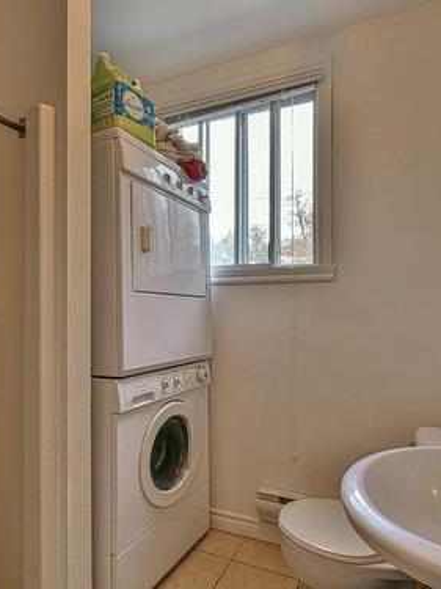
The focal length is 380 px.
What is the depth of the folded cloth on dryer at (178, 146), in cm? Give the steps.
Opposite edges: (155, 126), (207, 174)
Real span ≈ 33.4 cm
Span in pixels = √((207 − 155)² + (174 − 126)²) = 71 px
Distance from the camera = focal length × real span / span in pixels = 380 × 33.4 / 71 = 178.8 cm
